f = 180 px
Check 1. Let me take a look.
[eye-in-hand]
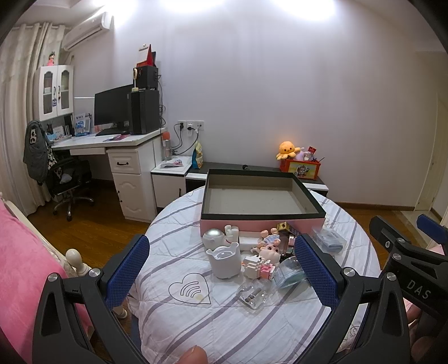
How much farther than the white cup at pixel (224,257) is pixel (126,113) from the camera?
3.6 feet
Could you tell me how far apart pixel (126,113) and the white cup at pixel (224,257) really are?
5.4 feet
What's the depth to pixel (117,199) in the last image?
5.6 feet
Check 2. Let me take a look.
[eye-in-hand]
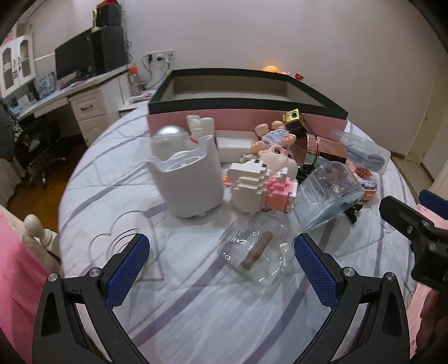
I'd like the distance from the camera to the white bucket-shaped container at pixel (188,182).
0.4 feet
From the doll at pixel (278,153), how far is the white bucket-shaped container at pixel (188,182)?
0.3 feet
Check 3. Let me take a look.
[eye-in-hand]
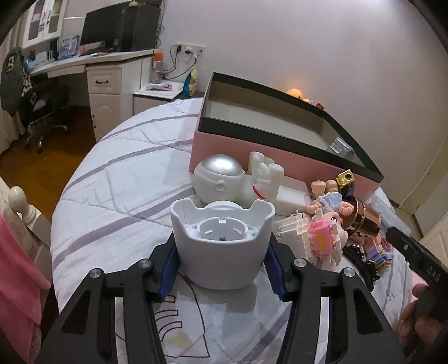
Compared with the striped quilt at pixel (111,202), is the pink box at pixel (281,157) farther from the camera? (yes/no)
Yes
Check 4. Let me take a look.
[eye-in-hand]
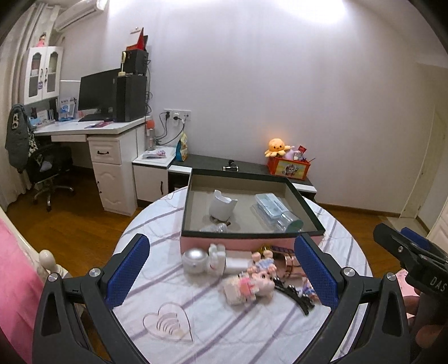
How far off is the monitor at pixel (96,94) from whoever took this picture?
3.7 feet
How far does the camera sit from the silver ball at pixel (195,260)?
0.8 feet
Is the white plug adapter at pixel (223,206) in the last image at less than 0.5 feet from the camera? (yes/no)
No
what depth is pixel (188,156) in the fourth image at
5.0 feet
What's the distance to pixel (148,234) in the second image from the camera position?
0.4 feet
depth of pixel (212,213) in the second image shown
0.5 feet
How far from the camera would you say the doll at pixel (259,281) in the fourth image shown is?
0.7 feet
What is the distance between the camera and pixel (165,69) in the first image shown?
4.3 feet
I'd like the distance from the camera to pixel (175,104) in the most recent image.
4.5 feet
